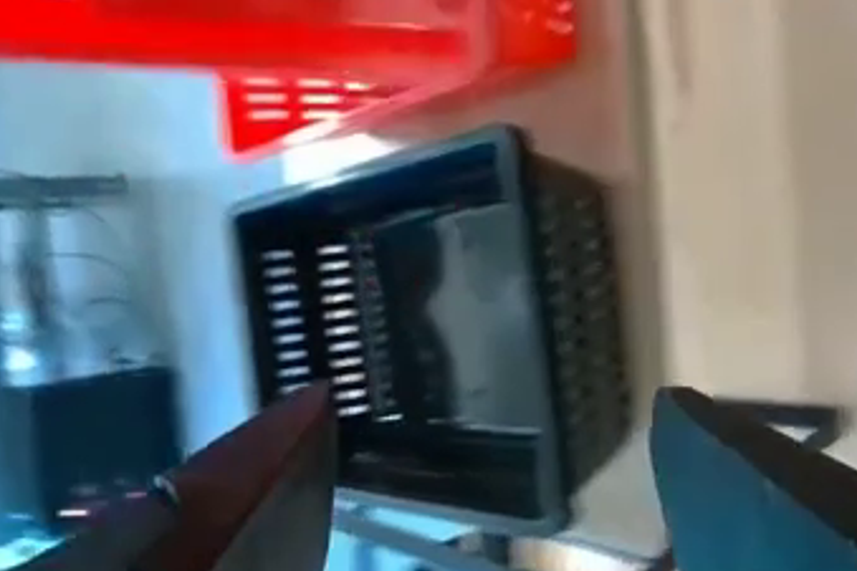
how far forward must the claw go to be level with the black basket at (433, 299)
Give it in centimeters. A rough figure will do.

20 centimetres

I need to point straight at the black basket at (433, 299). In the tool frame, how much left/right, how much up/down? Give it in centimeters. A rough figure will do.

1 centimetre left, then 6 centimetres down

